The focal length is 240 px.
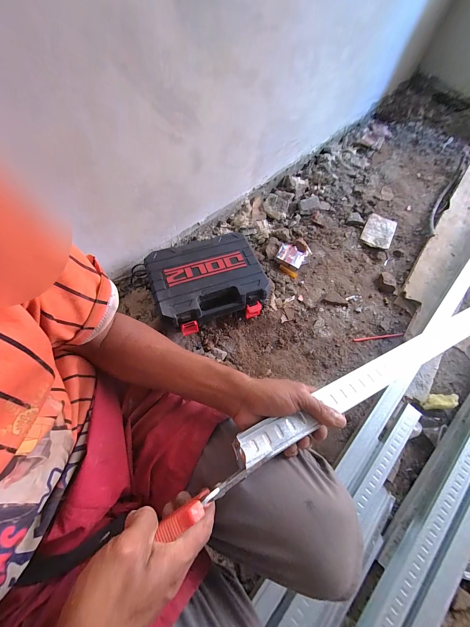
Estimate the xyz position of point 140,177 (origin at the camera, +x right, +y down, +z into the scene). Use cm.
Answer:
(-20.7, -30.0, 52.0)

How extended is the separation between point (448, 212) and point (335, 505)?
1.093m

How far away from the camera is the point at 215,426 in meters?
0.296

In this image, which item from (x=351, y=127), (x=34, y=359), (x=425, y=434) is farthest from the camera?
(x=351, y=127)

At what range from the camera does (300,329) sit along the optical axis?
27.41 inches

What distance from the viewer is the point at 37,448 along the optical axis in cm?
23.8

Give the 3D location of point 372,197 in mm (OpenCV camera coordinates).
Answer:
(540, -458, 928)

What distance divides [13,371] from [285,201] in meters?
0.913

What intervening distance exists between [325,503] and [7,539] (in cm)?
28.8

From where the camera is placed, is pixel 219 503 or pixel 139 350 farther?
pixel 139 350

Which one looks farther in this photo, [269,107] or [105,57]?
[269,107]

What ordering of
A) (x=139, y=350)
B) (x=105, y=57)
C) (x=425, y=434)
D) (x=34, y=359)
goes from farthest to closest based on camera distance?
(x=425, y=434)
(x=105, y=57)
(x=139, y=350)
(x=34, y=359)

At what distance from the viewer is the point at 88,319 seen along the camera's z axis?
0.803ft

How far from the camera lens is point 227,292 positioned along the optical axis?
0.593m

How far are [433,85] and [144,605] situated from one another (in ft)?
6.389

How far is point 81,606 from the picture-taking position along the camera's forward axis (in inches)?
5.88

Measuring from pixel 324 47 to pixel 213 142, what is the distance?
40.1cm

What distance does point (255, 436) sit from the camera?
0.257m

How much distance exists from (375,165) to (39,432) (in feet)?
4.414

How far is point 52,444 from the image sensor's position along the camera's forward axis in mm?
248

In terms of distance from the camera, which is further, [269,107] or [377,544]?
[269,107]

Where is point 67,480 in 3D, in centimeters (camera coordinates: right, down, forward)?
(-18.4, 18.3, 25.9)

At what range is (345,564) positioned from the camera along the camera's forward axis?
22.4 centimetres
